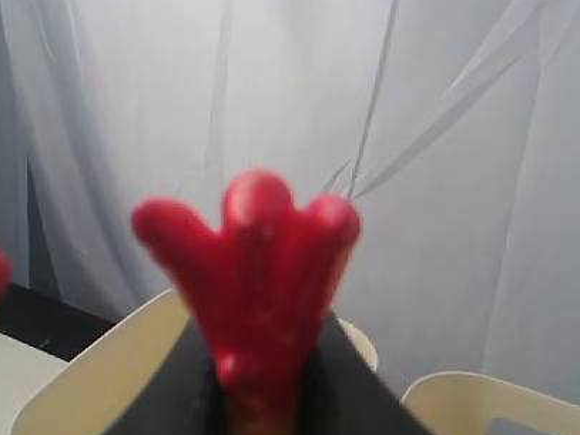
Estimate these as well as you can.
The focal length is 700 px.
<question>Tell me which of the point at (389,154) and the point at (20,131) sits nearer to the lens.</question>
<answer>the point at (389,154)</answer>
<question>Range to the point at (268,123)?</question>
<answer>69.3 centimetres</answer>
<question>How far is the point at (180,97) from me, looking through this camera?</question>
<answer>74.5 centimetres</answer>
<question>Need the camera-distance difference: the point at (516,401) minus the point at (348,430).</question>
<answer>42.7 centimetres</answer>
<question>What distance separates the point at (412,270) from the camera?</question>
<answer>66.8 centimetres</answer>
<question>Estimate the real-world distance between the point at (180,97) and the point at (20,131).</question>
<answer>39.3 centimetres</answer>
<question>Not the pixel distance, the real one: how far is the point at (516,401) from the point at (348,430)?</question>
<answer>46.5 centimetres</answer>
